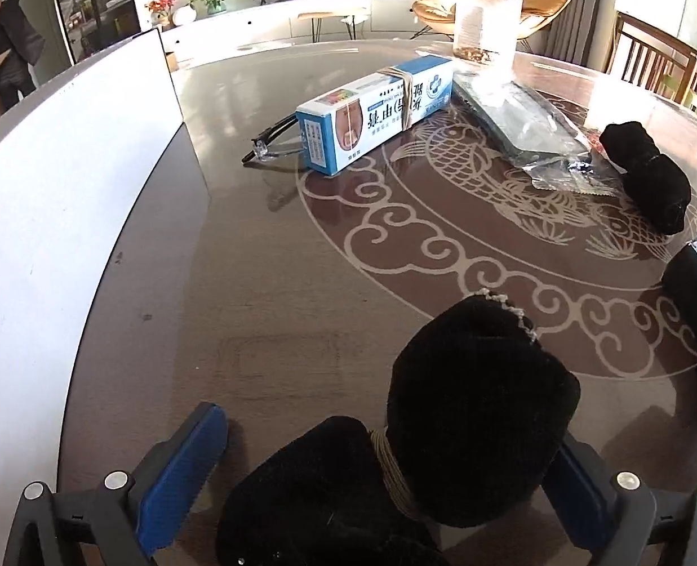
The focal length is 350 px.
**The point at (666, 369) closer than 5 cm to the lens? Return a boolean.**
false

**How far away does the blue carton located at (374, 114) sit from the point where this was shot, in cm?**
Estimated at 19.4 cm.

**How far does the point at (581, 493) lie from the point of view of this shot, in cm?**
Its depth is about 5.7 cm.

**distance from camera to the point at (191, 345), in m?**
I'd say 0.135 m.

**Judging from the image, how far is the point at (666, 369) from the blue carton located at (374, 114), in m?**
0.213 m

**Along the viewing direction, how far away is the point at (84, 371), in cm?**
About 12.8 cm from the camera.

